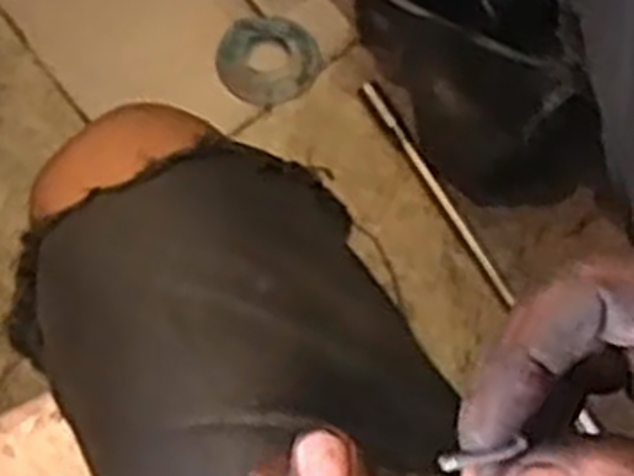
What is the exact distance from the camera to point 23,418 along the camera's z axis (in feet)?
2.144

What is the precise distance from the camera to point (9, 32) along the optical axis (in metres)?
0.864

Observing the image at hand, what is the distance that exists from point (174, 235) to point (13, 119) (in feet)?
1.215

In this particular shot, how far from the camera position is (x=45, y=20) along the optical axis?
0.868m

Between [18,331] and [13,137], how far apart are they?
295mm

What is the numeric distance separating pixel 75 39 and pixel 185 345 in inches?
16.85

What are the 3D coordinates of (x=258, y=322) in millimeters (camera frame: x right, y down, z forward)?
(-25, 35, 501)

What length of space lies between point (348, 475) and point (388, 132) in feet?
1.857

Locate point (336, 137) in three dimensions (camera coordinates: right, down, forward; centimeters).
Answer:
(1.4, -7.0, 83.2)

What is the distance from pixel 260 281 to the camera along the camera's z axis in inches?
20.09

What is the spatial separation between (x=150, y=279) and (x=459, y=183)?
13.50 inches

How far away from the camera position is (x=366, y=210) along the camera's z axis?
0.819 m

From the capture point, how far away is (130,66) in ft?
2.816

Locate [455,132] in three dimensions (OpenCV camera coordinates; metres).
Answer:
(0.087, -0.066, 0.745)

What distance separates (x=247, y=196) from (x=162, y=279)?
0.196ft

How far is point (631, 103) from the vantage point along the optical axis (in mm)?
528

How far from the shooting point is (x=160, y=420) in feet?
1.617

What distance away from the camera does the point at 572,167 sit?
74.8cm
